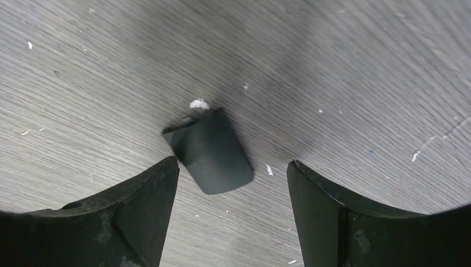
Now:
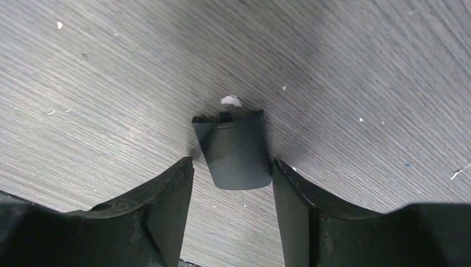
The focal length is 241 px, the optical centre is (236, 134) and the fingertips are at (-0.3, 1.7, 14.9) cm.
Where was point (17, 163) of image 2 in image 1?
out of view
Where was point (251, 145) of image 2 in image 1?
[222, 144]
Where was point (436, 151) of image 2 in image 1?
[393, 135]
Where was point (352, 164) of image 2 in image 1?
[322, 156]
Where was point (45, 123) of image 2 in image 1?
[19, 144]
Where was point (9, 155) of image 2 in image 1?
out of view
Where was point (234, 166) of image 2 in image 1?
[211, 167]
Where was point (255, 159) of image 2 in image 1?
[230, 158]
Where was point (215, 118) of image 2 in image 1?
[186, 122]
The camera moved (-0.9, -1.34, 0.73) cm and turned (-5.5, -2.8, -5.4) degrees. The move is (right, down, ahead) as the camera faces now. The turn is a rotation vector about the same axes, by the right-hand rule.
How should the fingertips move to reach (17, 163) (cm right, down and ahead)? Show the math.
Same point in image 1: out of view, so can't triangulate
Estimated depth ≈ 17.0 cm
Right of the camera ≈ -15.7 cm
Down from the camera ≈ 2.1 cm
From the fingertips = (right, down, depth) − fingertips = (-15.7, 2.1, 17.0) − (-0.3, 1.7, 14.9) = (-15.4, 0.4, 2.1) cm
If I closed now, would that point be between the fingertips? no
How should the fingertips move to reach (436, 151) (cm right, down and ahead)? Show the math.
Same point in image 1: (393, 135)
Lens distortion: small
Corrected for the turn = (393, 135) rotated by (5.5, 2.8, 5.4) degrees = (411, 127)
Parallax in x = 411 − 436 = -25 px
Pixels from centre = 411 − 236 = 175 px
Depth = (focal length × move right − pixels from centre × move ahead) / parallax = (241 × (-0.9) − 175 × 0.73) / (-25) = (-216.9 − 127.75) / (-25) = -344.65 / (-25) = 13.8 cm
Right of the camera ≈ 11.6 cm
Down from the camera ≈ 1.0 cm
From the fingertips = (right, down, depth) − fingertips = (11.6, 1.0, 13.8) − (-0.3, 1.7, 14.9) = (11.9, -0.7, -1.1) cm
If I closed now, would that point be between the fingertips? no
